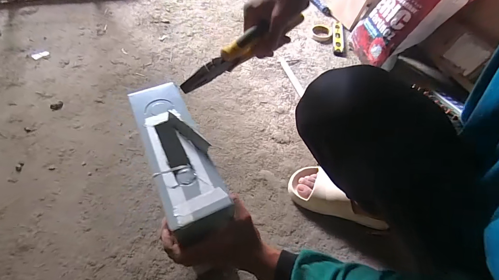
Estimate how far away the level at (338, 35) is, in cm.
108.4
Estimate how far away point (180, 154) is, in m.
0.363
